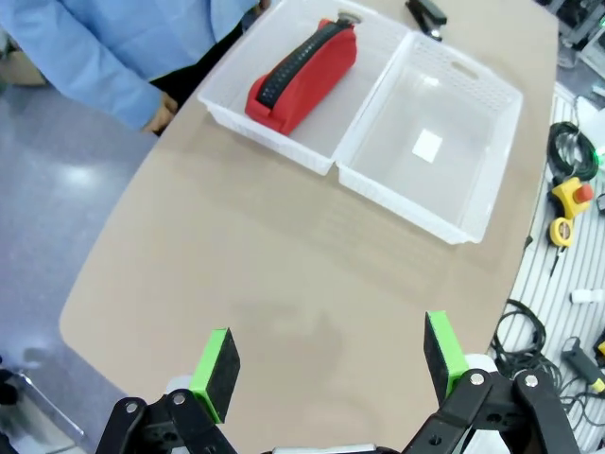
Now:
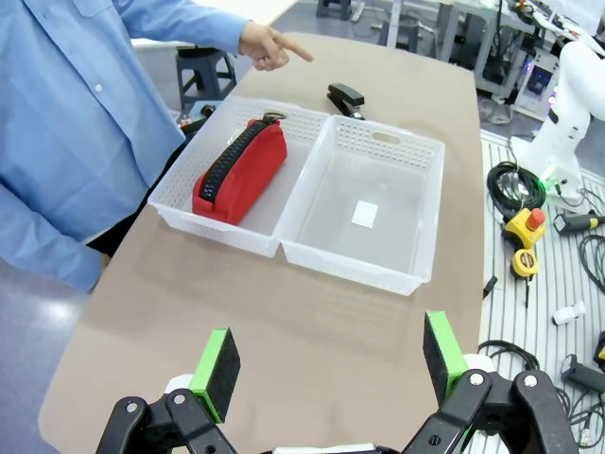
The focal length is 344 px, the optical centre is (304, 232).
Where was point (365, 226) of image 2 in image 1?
[425, 160]
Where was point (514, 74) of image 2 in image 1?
[589, 24]
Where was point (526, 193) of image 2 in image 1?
[579, 160]
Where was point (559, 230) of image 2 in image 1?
[600, 209]
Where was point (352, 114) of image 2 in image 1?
[430, 32]
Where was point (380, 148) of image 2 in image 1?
[455, 78]
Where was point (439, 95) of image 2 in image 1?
[521, 33]
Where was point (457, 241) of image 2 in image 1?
[509, 198]
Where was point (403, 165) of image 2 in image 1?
[474, 101]
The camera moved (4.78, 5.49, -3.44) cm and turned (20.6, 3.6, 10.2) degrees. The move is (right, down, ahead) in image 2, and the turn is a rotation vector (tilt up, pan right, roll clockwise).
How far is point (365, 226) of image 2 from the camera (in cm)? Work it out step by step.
In image 1: (425, 160)
Lens distortion: too large to triangulate
Estimated depth ≈ 56.0 cm
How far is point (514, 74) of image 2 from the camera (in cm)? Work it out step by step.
In image 1: (589, 24)
Lens distortion: too large to triangulate
Estimated depth ≈ 200.5 cm
